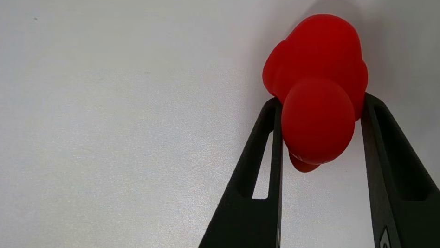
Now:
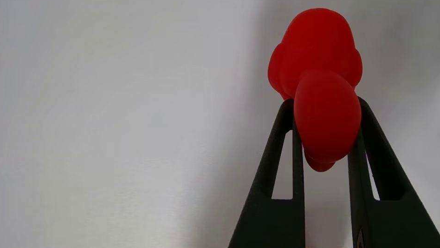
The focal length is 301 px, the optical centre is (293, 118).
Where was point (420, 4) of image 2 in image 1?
out of view
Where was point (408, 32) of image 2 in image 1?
out of view
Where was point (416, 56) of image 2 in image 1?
out of view
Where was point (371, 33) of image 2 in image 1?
out of view
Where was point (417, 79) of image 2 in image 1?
out of view
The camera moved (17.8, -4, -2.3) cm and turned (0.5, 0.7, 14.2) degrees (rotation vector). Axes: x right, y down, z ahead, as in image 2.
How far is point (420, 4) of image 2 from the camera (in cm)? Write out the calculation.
Same point in image 1: out of view, so can't triangulate
Depth by eye ≈ 20.3 cm
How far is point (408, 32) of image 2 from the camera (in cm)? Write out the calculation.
Same point in image 1: out of view, so can't triangulate
Depth by eye ≈ 20.4 cm
